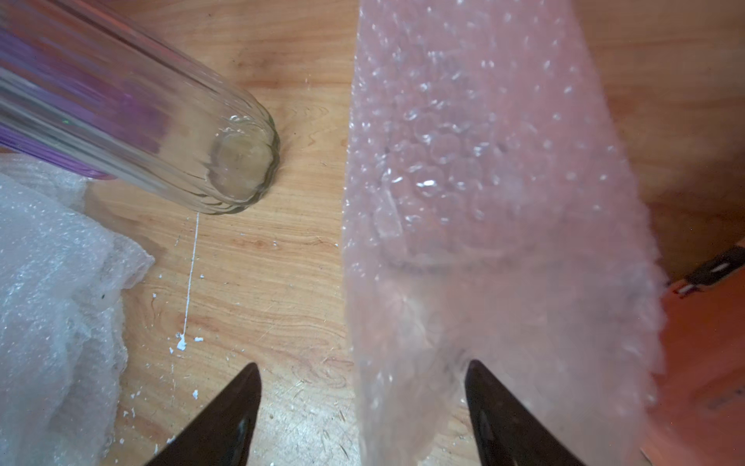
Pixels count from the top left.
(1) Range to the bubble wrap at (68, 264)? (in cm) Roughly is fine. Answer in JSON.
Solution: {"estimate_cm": 29}
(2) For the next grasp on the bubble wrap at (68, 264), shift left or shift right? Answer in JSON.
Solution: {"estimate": "left"}
